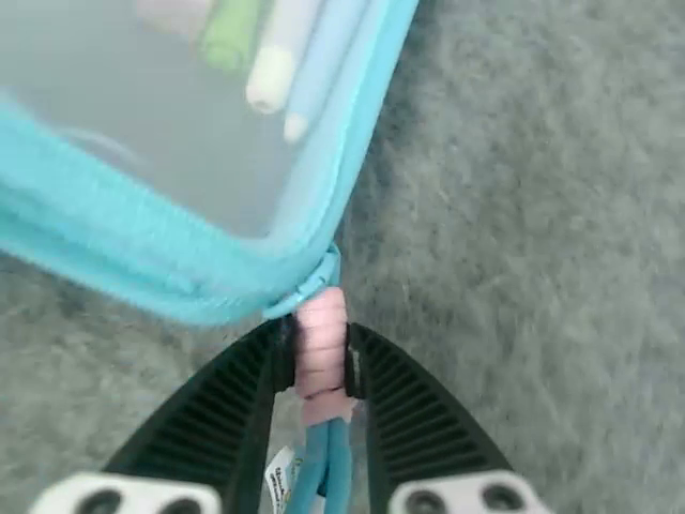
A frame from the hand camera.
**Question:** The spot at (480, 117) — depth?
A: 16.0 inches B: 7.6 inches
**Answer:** B: 7.6 inches

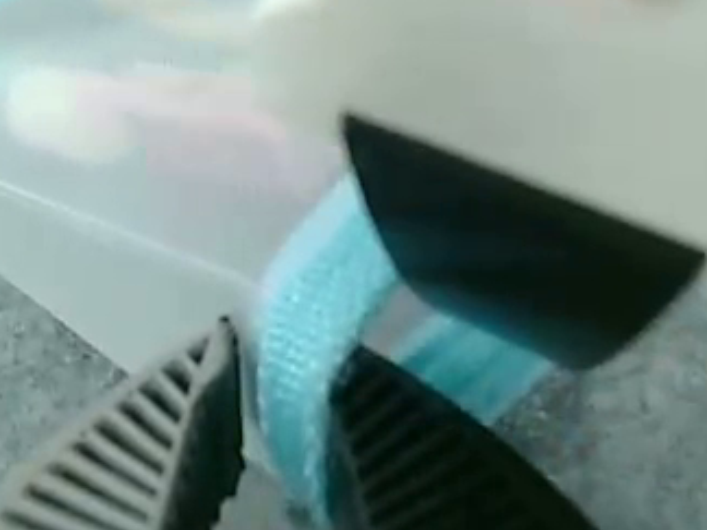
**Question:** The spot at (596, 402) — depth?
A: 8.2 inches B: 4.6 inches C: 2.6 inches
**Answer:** A: 8.2 inches

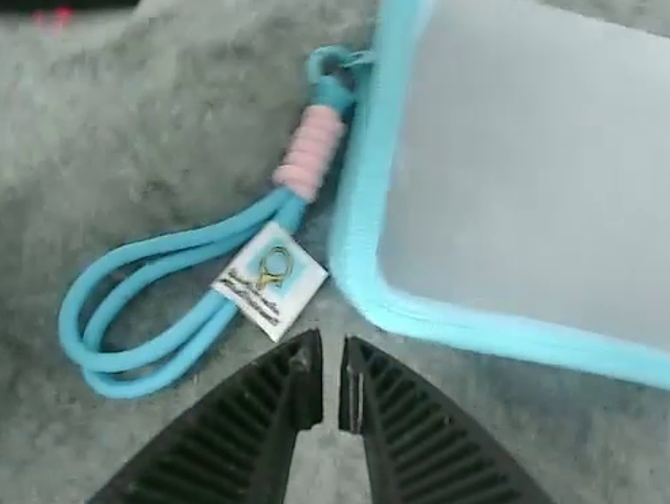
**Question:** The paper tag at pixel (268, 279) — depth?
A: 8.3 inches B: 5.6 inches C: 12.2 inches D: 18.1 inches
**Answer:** A: 8.3 inches

